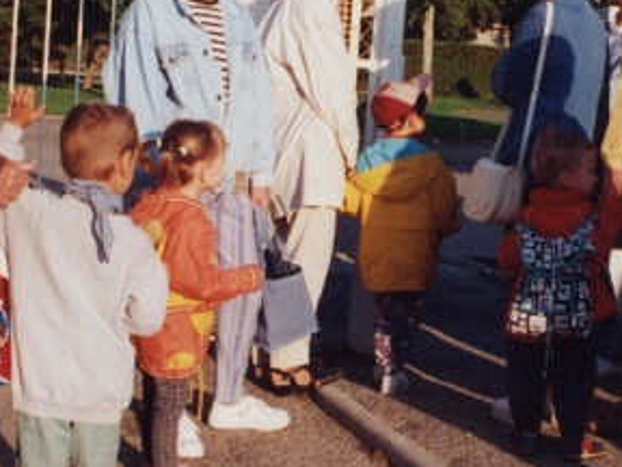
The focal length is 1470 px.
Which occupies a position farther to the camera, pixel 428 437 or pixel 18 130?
pixel 428 437

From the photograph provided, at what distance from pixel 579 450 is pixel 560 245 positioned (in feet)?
2.75

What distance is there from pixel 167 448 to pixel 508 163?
77.5 inches

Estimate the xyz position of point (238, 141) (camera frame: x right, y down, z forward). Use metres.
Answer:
(-0.30, -0.38, 6.06)

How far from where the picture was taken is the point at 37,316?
4.19 metres

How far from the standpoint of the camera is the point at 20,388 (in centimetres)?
423

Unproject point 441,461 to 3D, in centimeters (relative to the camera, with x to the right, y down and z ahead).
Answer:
(51, 89, 570)

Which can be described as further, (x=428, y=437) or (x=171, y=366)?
(x=428, y=437)

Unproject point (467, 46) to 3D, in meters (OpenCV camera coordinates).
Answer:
(5.09, -6.06, 47.59)

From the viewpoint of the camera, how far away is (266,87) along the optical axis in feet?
20.4

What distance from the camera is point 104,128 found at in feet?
14.0

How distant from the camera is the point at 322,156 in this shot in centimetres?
677

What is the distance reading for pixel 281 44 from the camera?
6.76 m

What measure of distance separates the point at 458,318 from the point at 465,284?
128cm

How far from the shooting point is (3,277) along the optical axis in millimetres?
4366

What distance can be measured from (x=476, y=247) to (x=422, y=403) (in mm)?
5354

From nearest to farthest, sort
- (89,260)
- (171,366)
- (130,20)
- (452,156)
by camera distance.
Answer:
(89,260) → (171,366) → (130,20) → (452,156)

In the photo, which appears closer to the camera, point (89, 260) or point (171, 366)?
point (89, 260)

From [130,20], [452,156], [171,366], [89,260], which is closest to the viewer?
[89,260]

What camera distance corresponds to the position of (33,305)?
419 centimetres

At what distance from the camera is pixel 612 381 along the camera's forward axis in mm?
7297

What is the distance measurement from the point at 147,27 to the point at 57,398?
83.6 inches

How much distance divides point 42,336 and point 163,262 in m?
0.69
